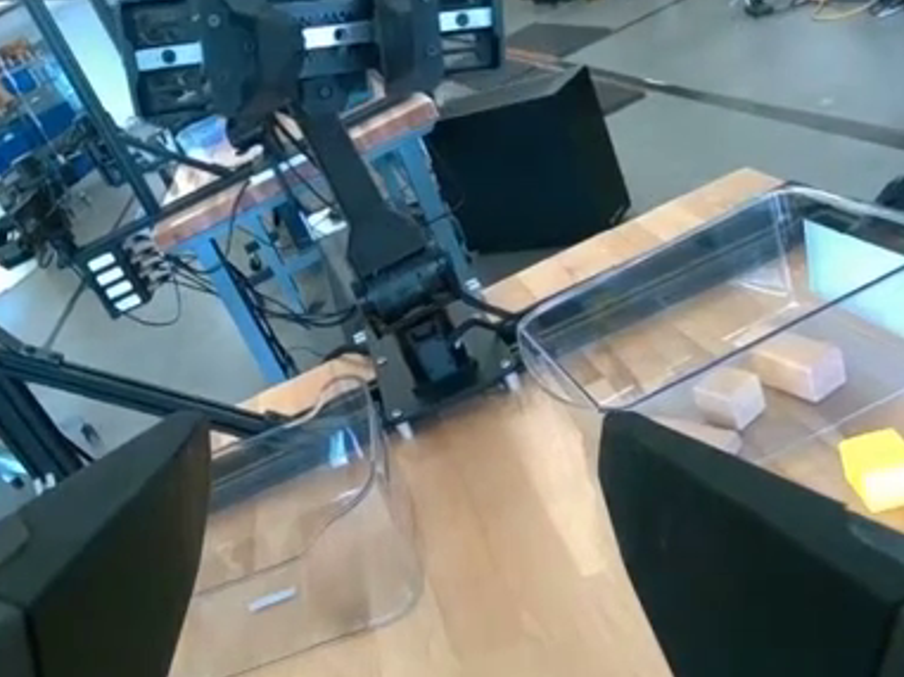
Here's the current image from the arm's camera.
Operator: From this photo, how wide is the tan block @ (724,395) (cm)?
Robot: Close to 4.5 cm.
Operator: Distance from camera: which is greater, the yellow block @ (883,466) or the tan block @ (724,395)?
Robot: The tan block is the more distant one.
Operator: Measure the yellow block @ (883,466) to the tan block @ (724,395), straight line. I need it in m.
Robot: approx 0.102 m
